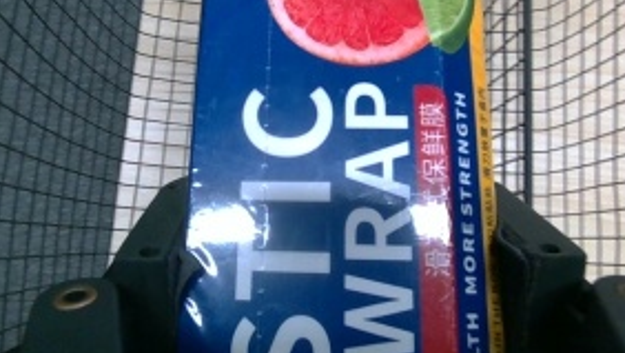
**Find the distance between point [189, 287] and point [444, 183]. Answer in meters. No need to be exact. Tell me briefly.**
I'd say 0.04 metres.

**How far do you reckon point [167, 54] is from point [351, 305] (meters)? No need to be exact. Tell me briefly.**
About 0.29 metres.

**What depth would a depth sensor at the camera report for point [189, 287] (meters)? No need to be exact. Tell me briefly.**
It's about 0.07 metres away.

